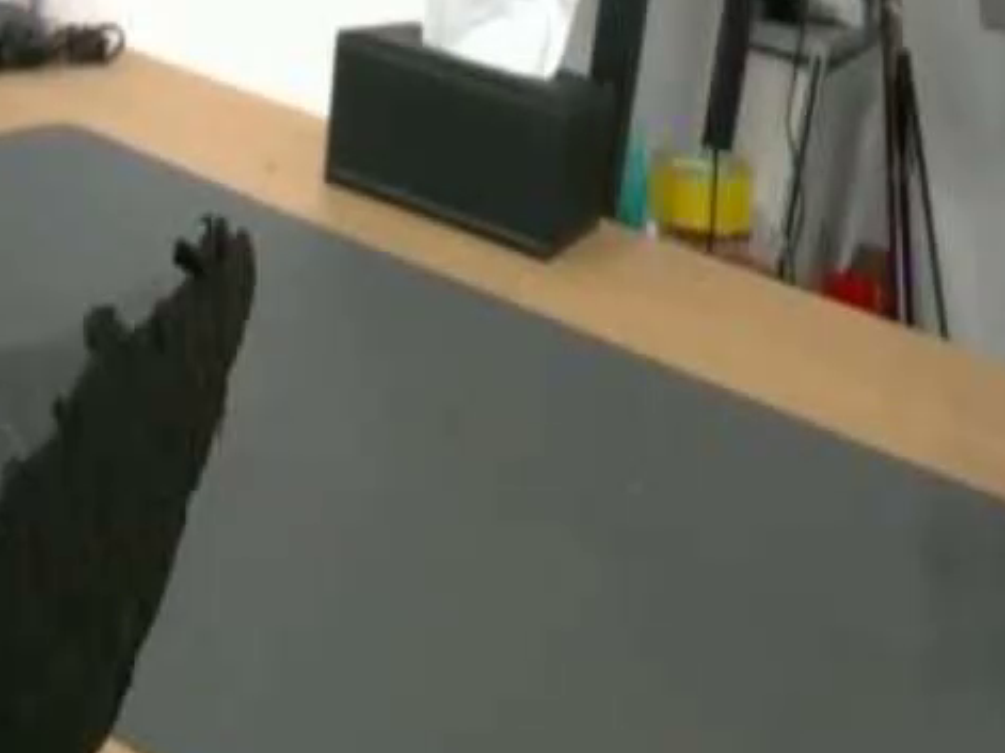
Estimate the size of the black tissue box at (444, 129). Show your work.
Actual span ≈ 23.1 cm
Edges: (333, 95), (610, 182)
Apparent span = √((610 - 333)² + (182 - 95)²) = 290 px
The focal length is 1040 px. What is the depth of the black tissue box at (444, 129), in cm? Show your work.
Distance from the camera = focal length × actual span / apparent span = 1040 × 23.1 / 290 = 82.8 cm
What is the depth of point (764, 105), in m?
2.166
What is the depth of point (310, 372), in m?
0.566
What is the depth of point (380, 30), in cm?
83.1
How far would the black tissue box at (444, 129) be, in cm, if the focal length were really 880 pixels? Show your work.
Distance from the camera = focal length × actual span / apparent span = 880 × 23.1 / 290 = 70.1 cm
